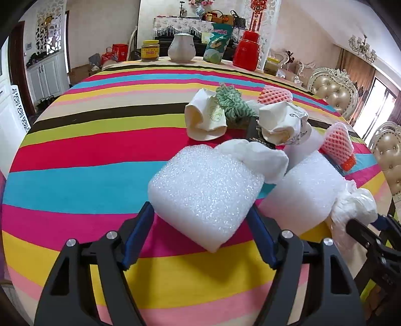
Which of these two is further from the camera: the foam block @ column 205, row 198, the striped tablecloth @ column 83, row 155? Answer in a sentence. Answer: Of the foam block @ column 205, row 198 and the striped tablecloth @ column 83, row 155, the camera is farther from the striped tablecloth.
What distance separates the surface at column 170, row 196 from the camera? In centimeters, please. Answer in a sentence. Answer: The scene depth at the surface at column 170, row 196 is 9.5 centimeters.
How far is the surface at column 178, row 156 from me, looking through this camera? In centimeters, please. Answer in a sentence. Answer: In camera coordinates, the surface at column 178, row 156 has a depth of 11.7 centimeters.
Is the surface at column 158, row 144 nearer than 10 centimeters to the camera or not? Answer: No
